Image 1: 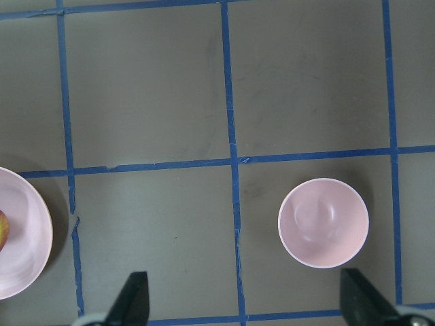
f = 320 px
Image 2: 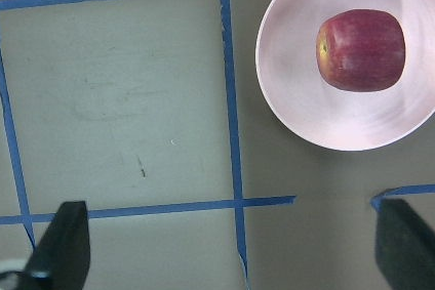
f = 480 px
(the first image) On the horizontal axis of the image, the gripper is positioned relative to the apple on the right.
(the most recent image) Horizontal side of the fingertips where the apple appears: right
